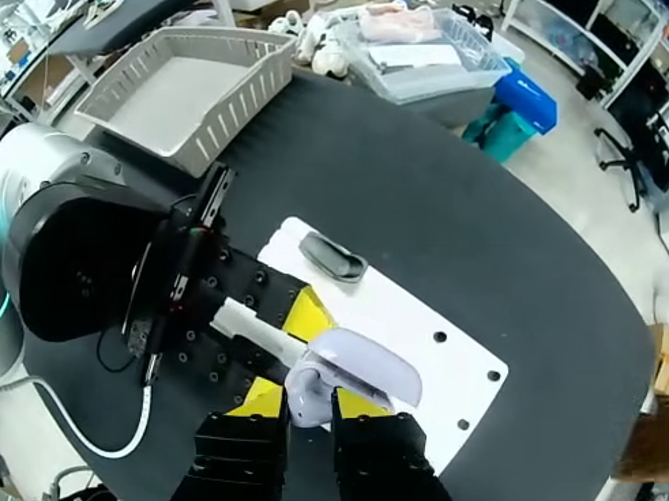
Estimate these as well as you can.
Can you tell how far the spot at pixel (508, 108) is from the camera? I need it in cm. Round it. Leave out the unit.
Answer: 96
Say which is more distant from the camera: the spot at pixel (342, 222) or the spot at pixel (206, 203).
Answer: spot at pixel (342, 222)
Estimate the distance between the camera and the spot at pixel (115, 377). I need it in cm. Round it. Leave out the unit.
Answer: 26
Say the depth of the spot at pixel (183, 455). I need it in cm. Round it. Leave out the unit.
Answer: 23
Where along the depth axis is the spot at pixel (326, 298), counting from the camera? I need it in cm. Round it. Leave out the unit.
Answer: 28
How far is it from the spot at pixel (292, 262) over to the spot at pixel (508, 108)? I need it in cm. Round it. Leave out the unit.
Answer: 122
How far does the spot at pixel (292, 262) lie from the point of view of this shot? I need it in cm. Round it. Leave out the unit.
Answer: 29
